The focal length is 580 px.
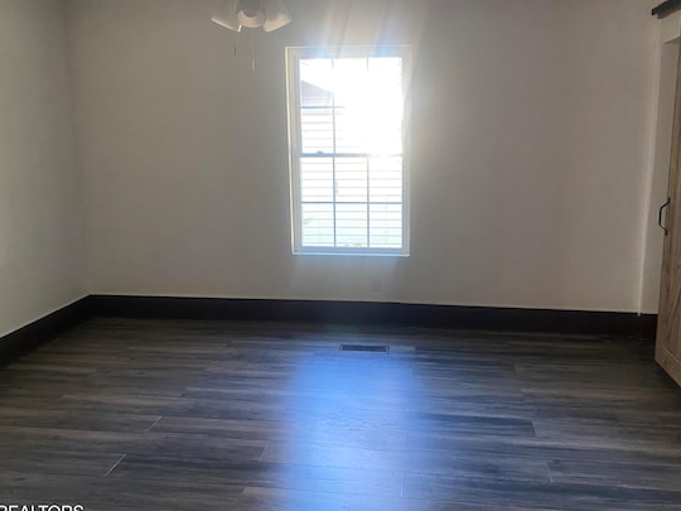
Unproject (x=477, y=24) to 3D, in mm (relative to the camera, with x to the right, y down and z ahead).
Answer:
(975, -1645, 4037)

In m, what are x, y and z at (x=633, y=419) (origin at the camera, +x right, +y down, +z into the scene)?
(1.55, 0.87, 3.04)

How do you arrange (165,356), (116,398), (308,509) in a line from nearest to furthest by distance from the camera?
1. (308,509)
2. (116,398)
3. (165,356)

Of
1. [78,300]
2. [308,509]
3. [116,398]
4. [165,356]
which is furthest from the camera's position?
[78,300]

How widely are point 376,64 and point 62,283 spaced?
2.94 meters

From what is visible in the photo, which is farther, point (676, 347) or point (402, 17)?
point (402, 17)

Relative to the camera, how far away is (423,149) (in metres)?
4.26

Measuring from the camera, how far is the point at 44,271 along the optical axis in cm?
435

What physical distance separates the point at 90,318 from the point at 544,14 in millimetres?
4221

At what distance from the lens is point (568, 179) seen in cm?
413

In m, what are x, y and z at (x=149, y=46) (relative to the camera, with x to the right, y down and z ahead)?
(-1.46, -1.60, 4.41)

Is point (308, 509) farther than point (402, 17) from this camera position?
No

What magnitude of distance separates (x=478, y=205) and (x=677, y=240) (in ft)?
4.42

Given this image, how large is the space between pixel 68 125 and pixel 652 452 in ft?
14.7

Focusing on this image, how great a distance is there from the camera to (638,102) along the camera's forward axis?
3.93 metres

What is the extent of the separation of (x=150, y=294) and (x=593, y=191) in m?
3.55

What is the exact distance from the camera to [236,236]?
182 inches

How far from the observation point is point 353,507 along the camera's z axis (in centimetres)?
238

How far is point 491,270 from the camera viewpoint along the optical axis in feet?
14.3

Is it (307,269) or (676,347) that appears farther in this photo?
(307,269)

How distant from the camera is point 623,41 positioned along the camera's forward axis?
12.7 ft

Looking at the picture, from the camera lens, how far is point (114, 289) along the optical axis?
4857mm

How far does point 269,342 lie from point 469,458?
6.33ft
